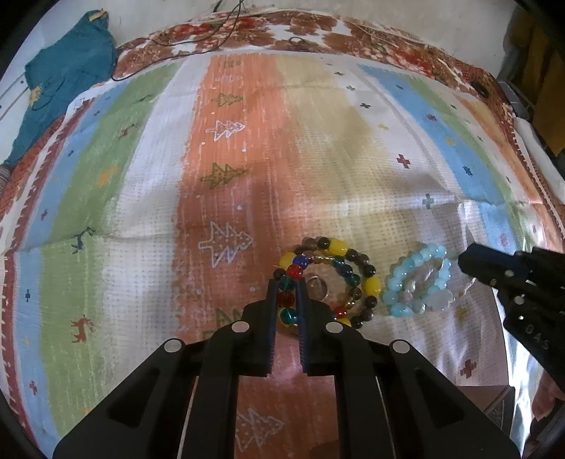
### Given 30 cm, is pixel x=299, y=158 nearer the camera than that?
yes

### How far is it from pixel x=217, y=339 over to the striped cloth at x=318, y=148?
19.1 cm

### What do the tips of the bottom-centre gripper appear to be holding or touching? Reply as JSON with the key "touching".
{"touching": "a strand of colourful beads"}

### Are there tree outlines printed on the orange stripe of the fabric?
Yes, there are tree outlines on the orange stripe.

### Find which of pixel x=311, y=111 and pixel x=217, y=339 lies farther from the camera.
pixel x=311, y=111

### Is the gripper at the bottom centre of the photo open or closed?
It is nearly closed, with only a narrow gap between its two fingers.

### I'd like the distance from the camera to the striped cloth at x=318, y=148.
20.5 cm

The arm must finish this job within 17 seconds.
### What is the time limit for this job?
17 seconds

